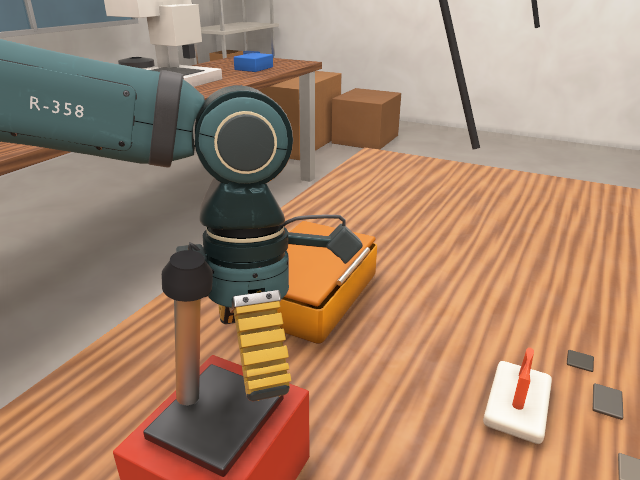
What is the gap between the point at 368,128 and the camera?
12.364 ft

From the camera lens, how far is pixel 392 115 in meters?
3.914

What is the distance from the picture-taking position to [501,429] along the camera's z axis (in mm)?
523

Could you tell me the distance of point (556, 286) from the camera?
2.547ft

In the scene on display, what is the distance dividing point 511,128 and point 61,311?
363.1 centimetres

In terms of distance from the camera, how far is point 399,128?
4.358m

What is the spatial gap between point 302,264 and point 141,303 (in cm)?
152.5

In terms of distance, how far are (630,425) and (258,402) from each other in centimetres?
40.4

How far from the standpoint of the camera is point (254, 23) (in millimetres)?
4633

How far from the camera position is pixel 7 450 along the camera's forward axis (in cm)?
50.6

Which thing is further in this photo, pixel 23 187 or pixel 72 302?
pixel 23 187

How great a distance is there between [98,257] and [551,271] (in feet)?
6.894

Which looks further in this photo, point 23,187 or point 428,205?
point 23,187

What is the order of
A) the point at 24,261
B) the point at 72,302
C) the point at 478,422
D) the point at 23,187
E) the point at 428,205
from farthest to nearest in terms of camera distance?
1. the point at 23,187
2. the point at 24,261
3. the point at 72,302
4. the point at 428,205
5. the point at 478,422

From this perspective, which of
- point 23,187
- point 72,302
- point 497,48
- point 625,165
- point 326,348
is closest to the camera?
point 326,348

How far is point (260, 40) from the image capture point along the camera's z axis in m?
4.890

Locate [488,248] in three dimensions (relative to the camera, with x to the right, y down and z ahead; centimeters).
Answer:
(29.6, 1.5, 88.3)

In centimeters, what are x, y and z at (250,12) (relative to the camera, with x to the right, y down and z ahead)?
(-66.6, -218.0, 481.3)

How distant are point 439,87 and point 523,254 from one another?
375.9 cm

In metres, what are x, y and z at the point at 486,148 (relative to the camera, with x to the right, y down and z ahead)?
(1.282, -0.705, 3.868)

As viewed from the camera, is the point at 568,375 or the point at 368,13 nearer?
the point at 568,375

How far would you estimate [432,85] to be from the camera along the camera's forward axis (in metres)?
4.333

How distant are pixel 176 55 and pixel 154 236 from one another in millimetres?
906
